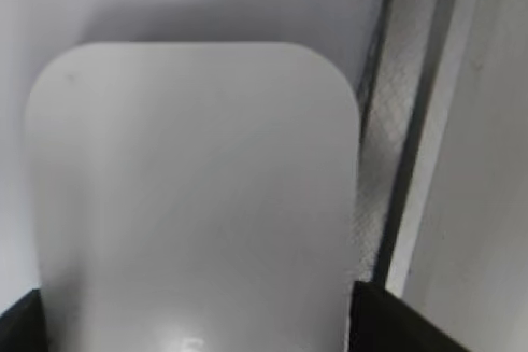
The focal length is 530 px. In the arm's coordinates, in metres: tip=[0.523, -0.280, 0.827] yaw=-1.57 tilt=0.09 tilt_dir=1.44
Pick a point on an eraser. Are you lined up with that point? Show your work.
Eraser: pixel (195, 263)
Where the gripper would land: (201, 320)
Gap right in the picture ~ 0.000 m
Gap up in the picture ~ 0.021 m
Picture right, in the arm's axes = (cos(yaw), sin(yaw)) = (cos(-1.57), sin(-1.57)) = (0.001, -1.000)
Picture up, in the arm's axes = (-sin(yaw), cos(yaw)) = (1.000, 0.001)
Move = gap right * picture right + gap up * picture up = 0.000 * (0.001, -1.000) + 0.021 * (1.000, 0.001) = (0.021, 0.000) m
New position = tip + move = (0.523, -0.280) + (0.021, 0.000) = (0.544, -0.280) m
Length of the move = sqrt(0.021**2 + 0.000**2) = 0.021 m
Lined up (within 0.02 m)? 0.021 >= 0.02, so no
